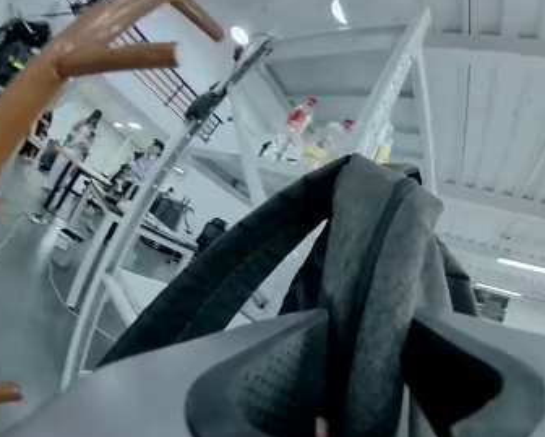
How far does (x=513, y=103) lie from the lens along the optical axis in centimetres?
103.1

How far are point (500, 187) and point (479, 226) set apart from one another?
3.733 feet

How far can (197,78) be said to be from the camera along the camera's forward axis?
5.035m

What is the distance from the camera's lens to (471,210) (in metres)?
2.480

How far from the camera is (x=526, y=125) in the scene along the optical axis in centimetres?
108.9

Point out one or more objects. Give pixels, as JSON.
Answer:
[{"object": "grey shoulder strap", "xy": [375, 337]}]

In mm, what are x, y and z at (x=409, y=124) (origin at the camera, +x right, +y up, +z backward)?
(438, 318, -682)

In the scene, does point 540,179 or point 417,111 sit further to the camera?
point 540,179

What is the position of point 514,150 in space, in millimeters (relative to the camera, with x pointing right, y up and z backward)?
(2035, 583, -1351)

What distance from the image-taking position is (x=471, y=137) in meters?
1.573

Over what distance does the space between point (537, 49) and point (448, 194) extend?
196.6cm

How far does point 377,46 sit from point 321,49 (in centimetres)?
18.4

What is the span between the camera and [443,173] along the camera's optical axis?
7.412 feet

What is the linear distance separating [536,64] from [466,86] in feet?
1.972

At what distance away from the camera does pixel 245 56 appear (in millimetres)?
762

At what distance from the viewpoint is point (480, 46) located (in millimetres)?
805

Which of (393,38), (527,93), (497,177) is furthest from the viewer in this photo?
(497,177)

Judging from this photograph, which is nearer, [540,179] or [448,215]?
[540,179]
